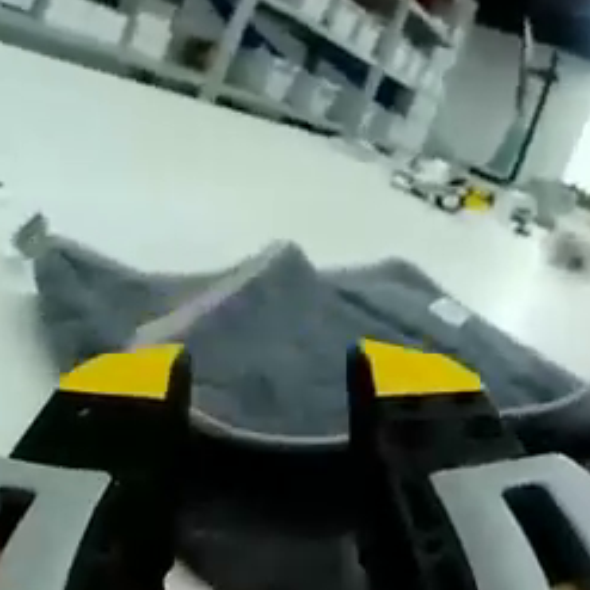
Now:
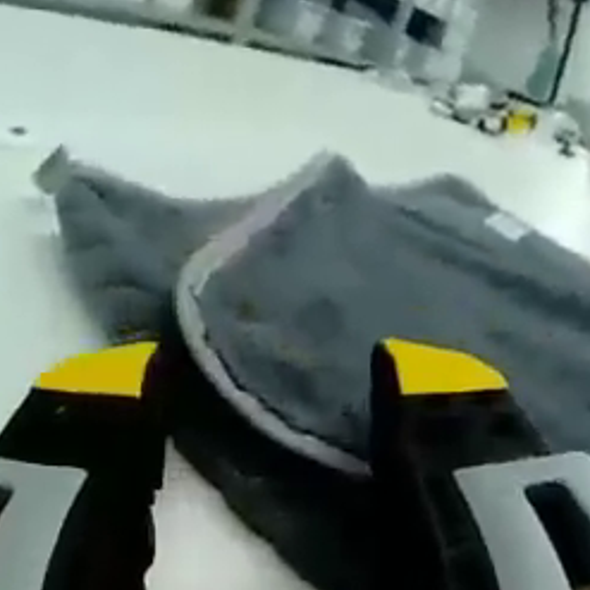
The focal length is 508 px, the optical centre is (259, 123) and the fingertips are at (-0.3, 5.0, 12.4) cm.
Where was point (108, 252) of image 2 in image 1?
[82, 325]
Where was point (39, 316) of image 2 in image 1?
[12, 375]
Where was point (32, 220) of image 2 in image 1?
[7, 280]
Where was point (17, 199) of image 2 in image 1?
out of view
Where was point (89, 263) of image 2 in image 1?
[64, 335]
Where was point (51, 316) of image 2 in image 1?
[23, 376]
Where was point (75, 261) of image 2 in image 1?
[50, 332]
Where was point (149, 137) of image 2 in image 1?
[116, 199]
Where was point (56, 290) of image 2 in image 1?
[30, 357]
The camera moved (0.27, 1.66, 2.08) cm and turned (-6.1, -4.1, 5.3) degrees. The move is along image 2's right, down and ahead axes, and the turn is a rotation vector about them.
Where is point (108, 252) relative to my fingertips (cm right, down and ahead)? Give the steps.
Match in image 1: (82, 325)
Lens distortion: too large to triangulate
Depth by eye ≈ 17.8 cm
Right of the camera ≈ -5.6 cm
Down from the camera ≈ 4.8 cm
From the fingertips = (right, down, depth) - fingertips = (-5.6, 4.8, 17.8) - (-0.3, 5.0, 12.4) = (-5.3, -0.2, 5.4) cm
Between the fingers? no
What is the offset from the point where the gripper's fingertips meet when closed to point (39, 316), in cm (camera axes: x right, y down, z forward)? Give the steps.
Match in image 1: (12, 375)
Lens distortion: too large to triangulate
Depth by eye ≈ 14.7 cm
Right of the camera ≈ -7.2 cm
Down from the camera ≈ 6.3 cm
From the fingertips = (right, down, depth) - fingertips = (-7.2, 6.3, 14.7) - (-0.3, 5.0, 12.4) = (-6.9, 1.3, 2.3) cm
Between the fingers? no
